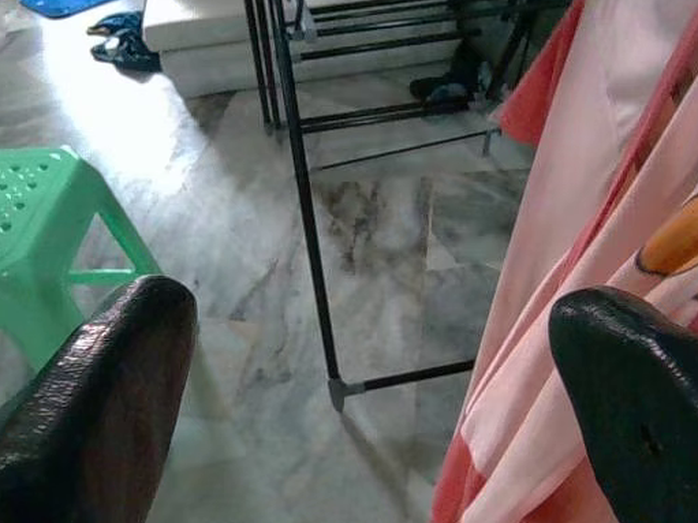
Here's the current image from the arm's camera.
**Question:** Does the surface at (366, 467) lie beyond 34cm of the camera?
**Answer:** yes

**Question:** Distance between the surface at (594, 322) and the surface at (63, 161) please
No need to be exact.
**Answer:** about 70cm

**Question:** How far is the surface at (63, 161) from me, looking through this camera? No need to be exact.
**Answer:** about 66cm

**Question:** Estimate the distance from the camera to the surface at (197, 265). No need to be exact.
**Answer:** about 105cm

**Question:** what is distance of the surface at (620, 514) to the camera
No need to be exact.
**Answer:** about 8cm

